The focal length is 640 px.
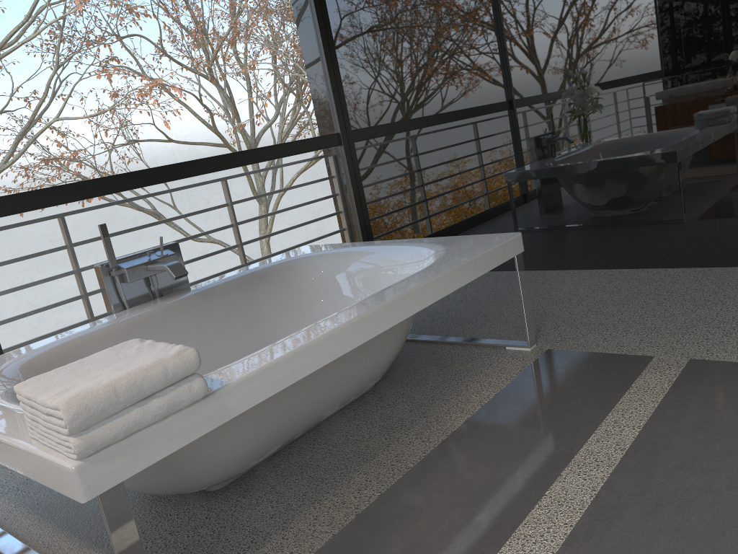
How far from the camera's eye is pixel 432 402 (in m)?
2.42

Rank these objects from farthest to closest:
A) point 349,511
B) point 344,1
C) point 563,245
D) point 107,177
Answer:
point 344,1 > point 563,245 > point 107,177 > point 349,511

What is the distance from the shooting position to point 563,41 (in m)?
3.50

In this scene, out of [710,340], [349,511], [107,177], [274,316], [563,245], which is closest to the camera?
[349,511]

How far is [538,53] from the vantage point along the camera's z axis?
3605 mm

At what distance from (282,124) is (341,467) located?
17.5 m

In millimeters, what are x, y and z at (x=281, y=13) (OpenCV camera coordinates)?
(-2774, -8143, 20248)

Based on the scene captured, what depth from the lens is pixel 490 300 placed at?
3.57 metres

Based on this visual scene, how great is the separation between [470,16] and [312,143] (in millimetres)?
1335

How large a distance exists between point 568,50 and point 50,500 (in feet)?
10.6

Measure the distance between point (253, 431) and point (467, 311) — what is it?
1771 millimetres

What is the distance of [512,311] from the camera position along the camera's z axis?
330 centimetres

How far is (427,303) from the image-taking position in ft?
7.10

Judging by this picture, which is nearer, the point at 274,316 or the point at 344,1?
the point at 274,316

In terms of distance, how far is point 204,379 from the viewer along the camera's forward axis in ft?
4.82

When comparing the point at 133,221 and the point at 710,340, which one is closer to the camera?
the point at 710,340

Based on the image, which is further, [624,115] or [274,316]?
[624,115]

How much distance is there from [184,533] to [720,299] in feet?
7.98

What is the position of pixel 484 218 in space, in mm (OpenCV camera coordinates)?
(748, -334, 4131)

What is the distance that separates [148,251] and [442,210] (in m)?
2.09

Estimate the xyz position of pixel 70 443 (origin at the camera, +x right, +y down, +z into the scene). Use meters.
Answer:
(-0.60, 0.35, 1.28)

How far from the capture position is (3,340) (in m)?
4.18

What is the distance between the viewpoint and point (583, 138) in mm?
3582
